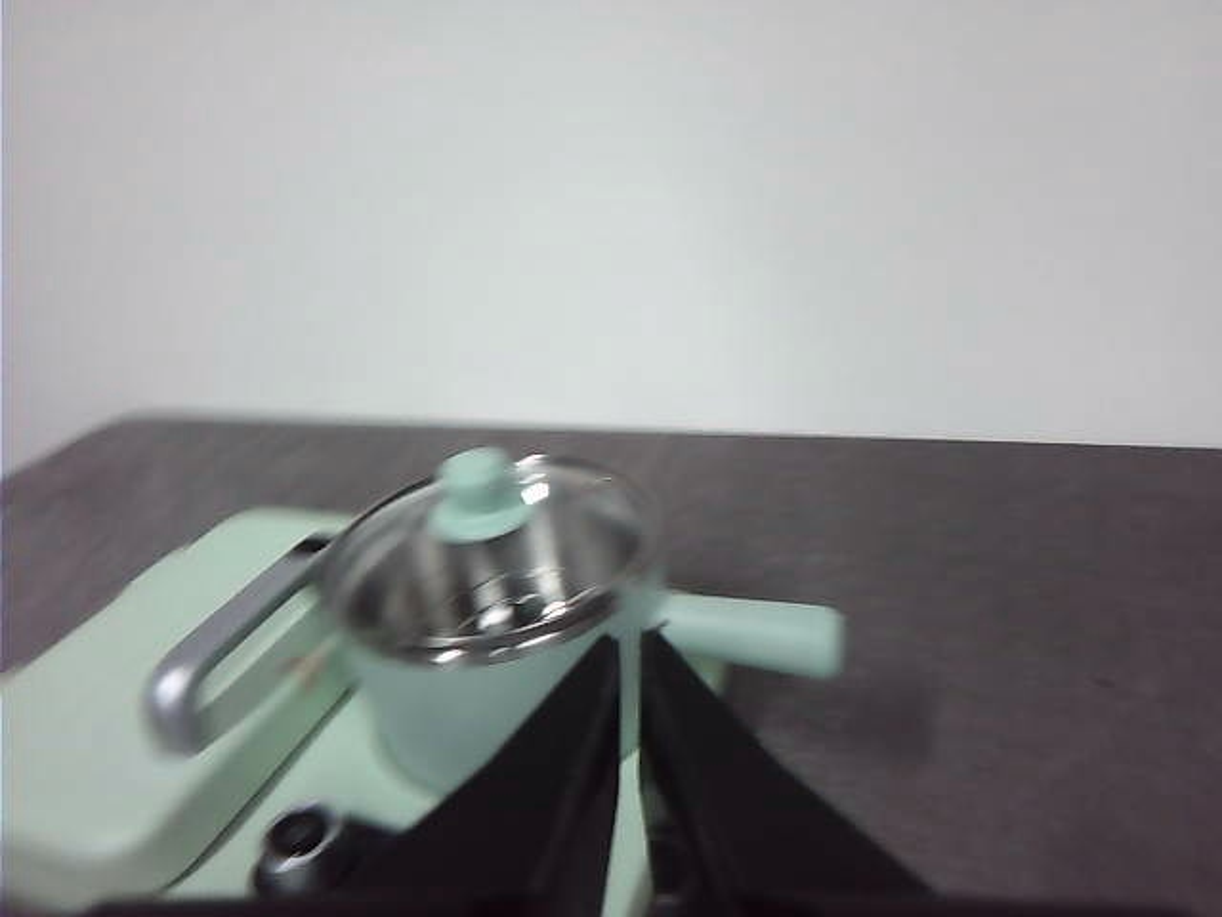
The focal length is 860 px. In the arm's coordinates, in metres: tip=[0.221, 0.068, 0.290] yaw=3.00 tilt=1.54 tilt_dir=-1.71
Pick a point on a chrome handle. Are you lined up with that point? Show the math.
Chrome handle: pixel (172, 692)
Spot straight below the gripper: below the image
Gap right in the image ≈ -0.222 m
Gap up in the image ≈ 0.207 m
Image right, in the arm's axes = (cos(yaw), sin(yaw)) = (cos(3.00), sin(3.00)) = (-0.990, 0.141)
Image up, in the arm's axes = (-sin(yaw), cos(yaw)) = (-0.141, -0.990)
Move = gap right × image right + gap up × image up = -0.222 × (-0.990, 0.141) + 0.207 × (-0.141, -0.990) = (0.191, -0.236) m
Goal = tip + move = (0.221, 0.068) + (0.191, -0.236) = (0.412, -0.168) m
Distance to move = √(0.191² + (-0.236)²) = 0.304 m
Lined up (within 0.02 m)? 0.304 ≥ 0.02, so no
